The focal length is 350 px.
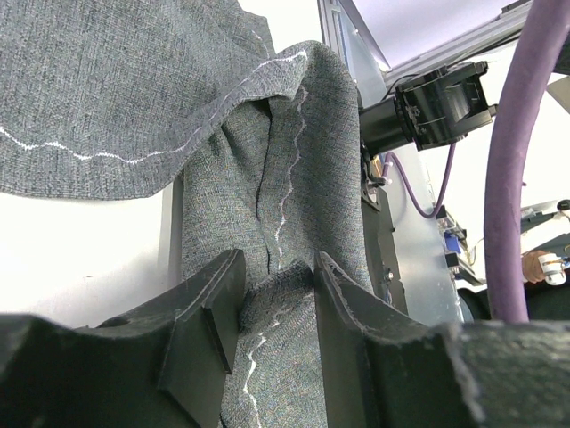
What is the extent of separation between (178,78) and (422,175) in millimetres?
773

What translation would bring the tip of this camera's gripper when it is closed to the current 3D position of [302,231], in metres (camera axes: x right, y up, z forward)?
(0.013, 0.007, 0.082)

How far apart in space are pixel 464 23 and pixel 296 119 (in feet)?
2.05

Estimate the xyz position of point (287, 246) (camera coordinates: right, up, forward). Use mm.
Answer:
(-1, -19, 227)

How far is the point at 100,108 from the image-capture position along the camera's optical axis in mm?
155

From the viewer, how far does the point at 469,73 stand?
14.00 inches

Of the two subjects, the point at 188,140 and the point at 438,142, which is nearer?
the point at 188,140

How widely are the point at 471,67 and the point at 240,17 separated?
9.93 inches

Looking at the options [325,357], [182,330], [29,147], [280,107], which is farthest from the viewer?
[280,107]

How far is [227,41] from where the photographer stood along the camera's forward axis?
0.22m

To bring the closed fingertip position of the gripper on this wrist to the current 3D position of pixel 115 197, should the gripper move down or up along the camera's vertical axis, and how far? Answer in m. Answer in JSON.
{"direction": "up", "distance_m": 0.025}

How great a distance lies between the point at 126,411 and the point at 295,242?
180 mm

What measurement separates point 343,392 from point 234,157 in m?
0.15

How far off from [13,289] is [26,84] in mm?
77

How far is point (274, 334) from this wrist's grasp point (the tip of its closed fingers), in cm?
4.0

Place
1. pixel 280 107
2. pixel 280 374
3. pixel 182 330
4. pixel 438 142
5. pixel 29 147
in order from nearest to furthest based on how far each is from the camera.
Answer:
pixel 182 330 < pixel 29 147 < pixel 280 374 < pixel 280 107 < pixel 438 142

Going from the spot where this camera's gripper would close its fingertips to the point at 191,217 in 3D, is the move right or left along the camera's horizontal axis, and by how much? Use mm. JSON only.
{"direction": "left", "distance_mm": 41}

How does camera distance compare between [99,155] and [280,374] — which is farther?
[280,374]

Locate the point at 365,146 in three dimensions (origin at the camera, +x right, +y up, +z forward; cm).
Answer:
(9.6, 8.8, 43.6)

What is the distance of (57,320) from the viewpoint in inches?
4.70

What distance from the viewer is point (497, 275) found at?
7.1cm

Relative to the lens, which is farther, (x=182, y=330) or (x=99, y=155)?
(x=99, y=155)

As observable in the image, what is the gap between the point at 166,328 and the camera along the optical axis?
6.6cm

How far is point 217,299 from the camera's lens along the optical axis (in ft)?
0.32

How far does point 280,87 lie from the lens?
5.98 inches

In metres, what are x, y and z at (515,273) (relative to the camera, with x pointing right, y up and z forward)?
(0.045, -0.011, 0.069)

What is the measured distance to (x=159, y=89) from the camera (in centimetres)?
17.3
